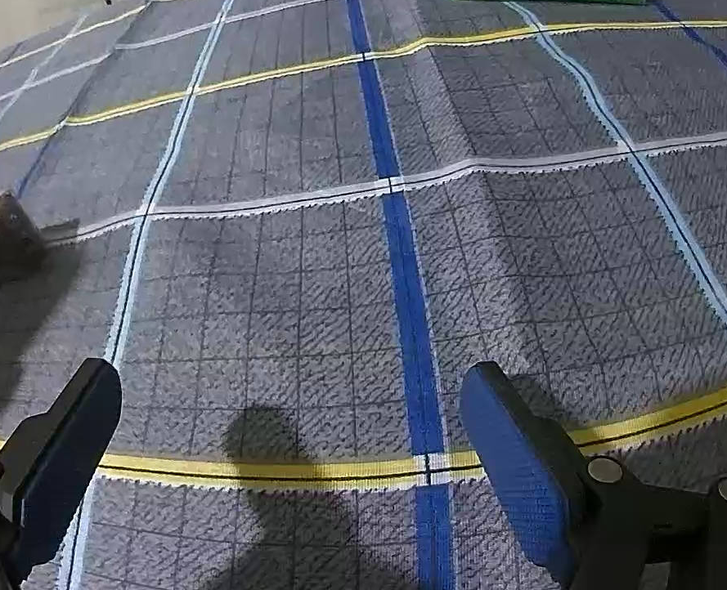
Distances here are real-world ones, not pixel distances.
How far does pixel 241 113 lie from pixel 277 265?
11.0 centimetres

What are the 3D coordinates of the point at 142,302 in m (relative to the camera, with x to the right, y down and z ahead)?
(-0.081, 0.004, 0.174)

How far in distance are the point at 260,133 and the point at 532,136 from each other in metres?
0.125

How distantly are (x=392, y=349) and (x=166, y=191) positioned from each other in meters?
0.132

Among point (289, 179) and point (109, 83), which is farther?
point (109, 83)

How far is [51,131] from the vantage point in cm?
28.0

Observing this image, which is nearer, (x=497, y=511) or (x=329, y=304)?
(x=497, y=511)

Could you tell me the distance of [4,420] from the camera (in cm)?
15.0

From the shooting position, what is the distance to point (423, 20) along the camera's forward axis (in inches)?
10.60

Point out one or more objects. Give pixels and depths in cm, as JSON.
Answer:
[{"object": "checked tablecloth", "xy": [532, 198], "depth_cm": 17.3}]

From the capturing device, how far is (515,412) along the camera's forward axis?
97 millimetres

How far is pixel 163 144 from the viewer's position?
0.238 m

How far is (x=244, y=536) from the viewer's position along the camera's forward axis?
121mm

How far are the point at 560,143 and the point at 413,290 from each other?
0.302ft

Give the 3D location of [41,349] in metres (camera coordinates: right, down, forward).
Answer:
(-0.124, 0.025, 0.168)

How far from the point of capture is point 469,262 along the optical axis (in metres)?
0.162

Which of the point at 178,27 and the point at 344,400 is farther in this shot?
the point at 178,27

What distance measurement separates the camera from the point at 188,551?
0.392 ft
